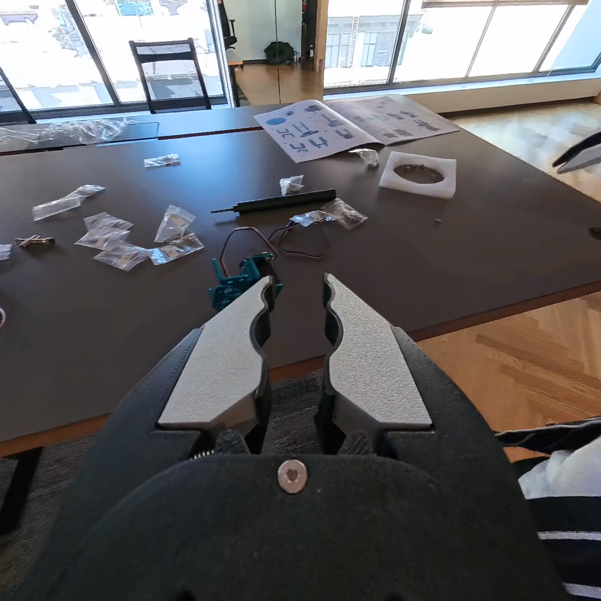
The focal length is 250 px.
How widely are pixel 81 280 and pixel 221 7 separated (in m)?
3.958

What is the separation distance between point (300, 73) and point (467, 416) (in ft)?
13.815

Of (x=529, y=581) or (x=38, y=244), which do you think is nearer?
(x=529, y=581)

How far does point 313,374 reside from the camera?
125.7 cm

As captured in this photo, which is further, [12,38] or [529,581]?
[12,38]

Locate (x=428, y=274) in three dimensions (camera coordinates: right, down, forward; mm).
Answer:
(155, -32, 305)

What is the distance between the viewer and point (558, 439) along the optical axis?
199mm

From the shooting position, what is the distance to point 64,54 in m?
2.407

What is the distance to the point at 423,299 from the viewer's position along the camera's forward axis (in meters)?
0.281

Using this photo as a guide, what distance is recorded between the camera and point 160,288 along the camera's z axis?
0.950ft

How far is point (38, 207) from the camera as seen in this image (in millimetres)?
382

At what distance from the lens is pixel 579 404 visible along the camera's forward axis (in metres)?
1.214

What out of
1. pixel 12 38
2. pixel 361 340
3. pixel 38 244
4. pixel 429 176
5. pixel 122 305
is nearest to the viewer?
pixel 361 340

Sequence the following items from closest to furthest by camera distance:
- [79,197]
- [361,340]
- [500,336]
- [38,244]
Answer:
[361,340], [38,244], [79,197], [500,336]

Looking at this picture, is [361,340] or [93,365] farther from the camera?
[93,365]

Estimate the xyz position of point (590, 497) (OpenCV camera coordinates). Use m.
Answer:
(0.176, 0.119, 0.153)

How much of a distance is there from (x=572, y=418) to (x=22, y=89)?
4994 mm

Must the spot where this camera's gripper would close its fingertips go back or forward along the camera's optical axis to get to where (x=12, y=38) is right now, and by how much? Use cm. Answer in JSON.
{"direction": "forward", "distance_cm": 210.7}

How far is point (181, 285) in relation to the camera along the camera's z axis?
0.293m

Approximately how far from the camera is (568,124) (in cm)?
347.2

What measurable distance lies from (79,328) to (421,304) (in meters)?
0.360

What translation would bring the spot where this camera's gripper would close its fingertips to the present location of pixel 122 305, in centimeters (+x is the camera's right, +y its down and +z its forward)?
(-19.4, 2.0, 12.3)

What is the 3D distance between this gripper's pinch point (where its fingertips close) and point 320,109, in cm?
66.1

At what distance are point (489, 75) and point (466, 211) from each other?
5.146 m

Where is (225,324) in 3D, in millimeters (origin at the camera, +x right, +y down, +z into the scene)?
(-29, 9, 97)

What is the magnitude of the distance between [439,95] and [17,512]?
5.171 m

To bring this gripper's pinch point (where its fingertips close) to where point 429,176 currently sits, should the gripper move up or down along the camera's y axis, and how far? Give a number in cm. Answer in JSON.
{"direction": "up", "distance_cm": 20.7}
